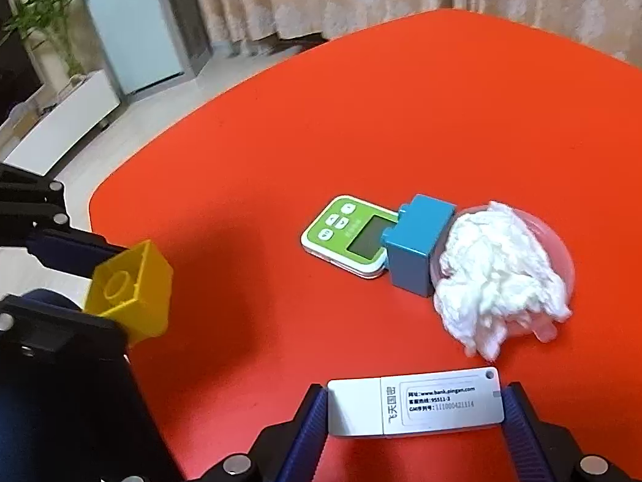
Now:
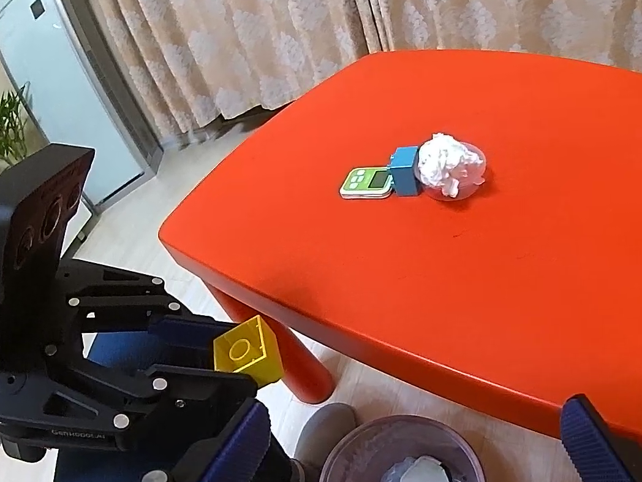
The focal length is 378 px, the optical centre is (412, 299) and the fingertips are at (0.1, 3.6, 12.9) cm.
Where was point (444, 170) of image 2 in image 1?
[486, 314]
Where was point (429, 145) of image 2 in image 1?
[475, 223]
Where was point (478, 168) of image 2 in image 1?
[553, 318]
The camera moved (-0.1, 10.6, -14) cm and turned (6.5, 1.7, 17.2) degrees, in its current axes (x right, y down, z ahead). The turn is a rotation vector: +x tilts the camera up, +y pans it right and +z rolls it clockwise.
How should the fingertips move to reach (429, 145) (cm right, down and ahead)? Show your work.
Match in image 1: (475, 223)
Lens distortion: too large to triangulate
Estimated depth ≈ 28.3 cm
Right of the camera ≈ 1.3 cm
Down from the camera ≈ -12.3 cm
From the fingertips = (right, down, depth) - fingertips = (1.3, -12.3, 28.3) - (0.1, 3.6, 12.9) = (1.2, -15.9, 15.4) cm
Would the fingertips close on that exact spot? no
